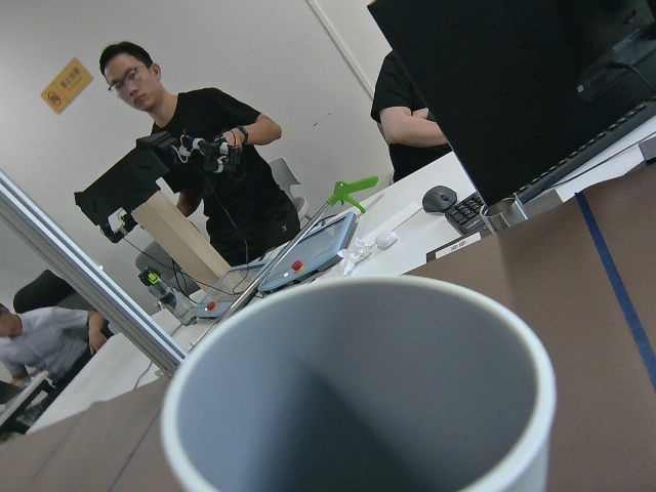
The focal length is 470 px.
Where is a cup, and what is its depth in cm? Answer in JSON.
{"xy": [402, 383], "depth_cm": 15.0}
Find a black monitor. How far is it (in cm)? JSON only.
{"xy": [531, 84], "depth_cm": 61.1}
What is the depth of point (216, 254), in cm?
172.7
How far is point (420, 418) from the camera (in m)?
0.152
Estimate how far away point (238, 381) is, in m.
0.129
